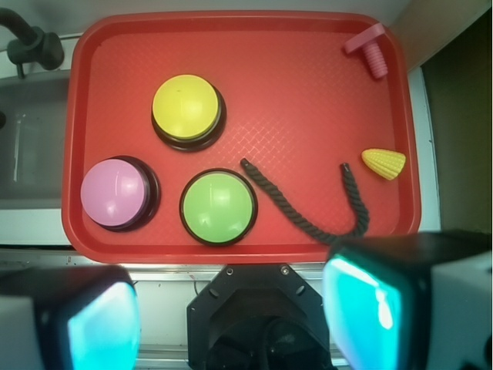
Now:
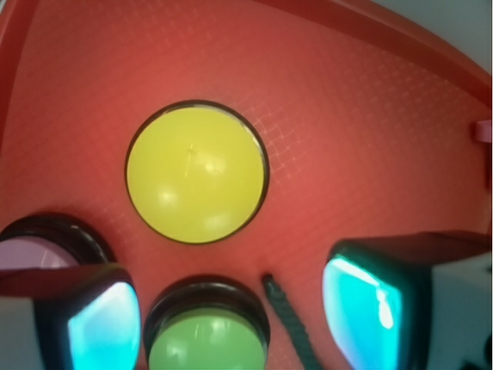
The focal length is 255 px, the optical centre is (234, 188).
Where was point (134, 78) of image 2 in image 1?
[147, 81]
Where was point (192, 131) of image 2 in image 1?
[178, 85]
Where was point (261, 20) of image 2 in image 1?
[201, 37]
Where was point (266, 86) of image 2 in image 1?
[213, 66]
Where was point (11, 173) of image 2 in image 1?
[92, 143]
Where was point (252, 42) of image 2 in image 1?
[200, 48]
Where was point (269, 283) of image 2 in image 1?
[245, 163]
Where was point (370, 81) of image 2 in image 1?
[267, 47]
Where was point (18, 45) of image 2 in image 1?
[86, 80]
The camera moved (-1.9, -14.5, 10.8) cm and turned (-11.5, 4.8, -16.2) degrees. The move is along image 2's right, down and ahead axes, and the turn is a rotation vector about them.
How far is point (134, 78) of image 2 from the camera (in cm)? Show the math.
Match in image 1: (147, 81)
Lens distortion: small
With the camera's turn undone = (147, 81) rotated by (11.5, -4.8, 16.2) degrees = (157, -18)
Shift in y = -18 − 78 = -96 px
Pixels from centre = -18 − 188 = -206 px
Depth = (focal length × move down − pixels from centre × move ahead) ÷ shift = (255 × (-14.5) − (-206) × 10.8) ÷ (-96) = (-3697.5 − (-2224.8)) ÷ (-96) = -1472.7 ÷ (-96) = 15.3 cm
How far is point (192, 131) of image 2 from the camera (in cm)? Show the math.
Match in image 1: (178, 85)
Lens distortion: small
With the camera's turn undone = (178, 85) rotated by (11.5, -4.8, 16.2) degrees = (191, 0)
Shift in y = 0 − 131 = -131 px
Pixels from centre = 0 − 188 = -188 px
Depth = (focal length × move down − pixels from centre × move ahead) ÷ shift = (255 × (-14.5) − (-188) × 10.8) ÷ (-131) = (-3697.5 − (-2030.4)) ÷ (-131) = -1667.1 ÷ (-131) = 12.7 cm
